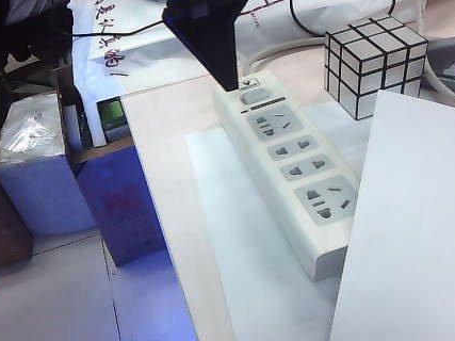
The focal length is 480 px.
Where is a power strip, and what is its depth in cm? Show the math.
Position in the image: (307, 183)
Edges: (260, 191), (333, 149)
Apparent size = sqrt((333 - 260)^2 + (191 - 149)^2) = 84 px
Actual size: about 5.8 cm
Depth = focal length * actual size / apparent size = 480 * 5.8 / 84 = 33.1 cm
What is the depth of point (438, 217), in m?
0.280
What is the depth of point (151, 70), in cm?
51.9
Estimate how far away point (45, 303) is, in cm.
124.1
